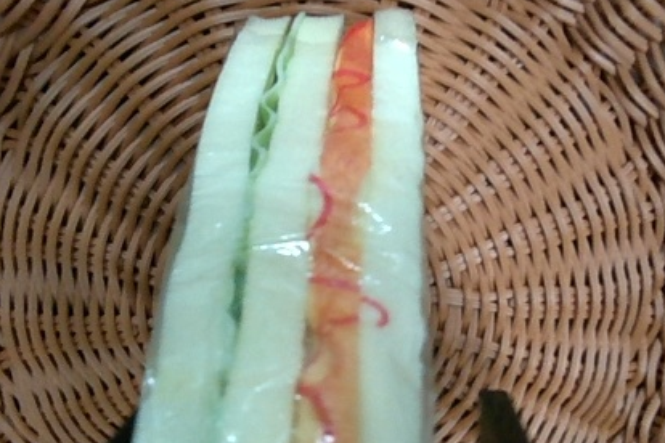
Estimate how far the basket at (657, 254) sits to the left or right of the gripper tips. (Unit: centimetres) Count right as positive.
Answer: 10.0
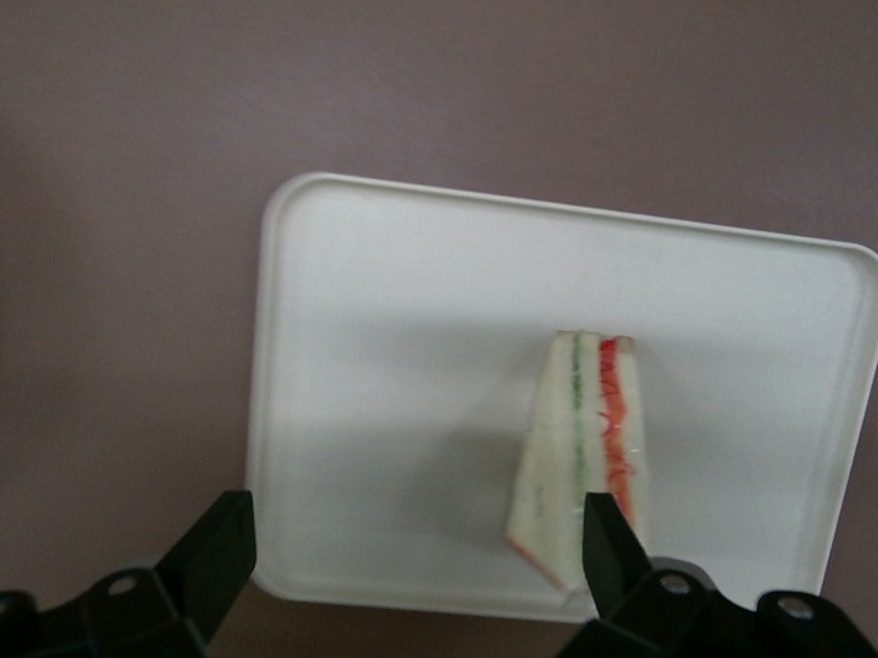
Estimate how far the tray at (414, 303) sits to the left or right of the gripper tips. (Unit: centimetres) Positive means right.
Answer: -1.7
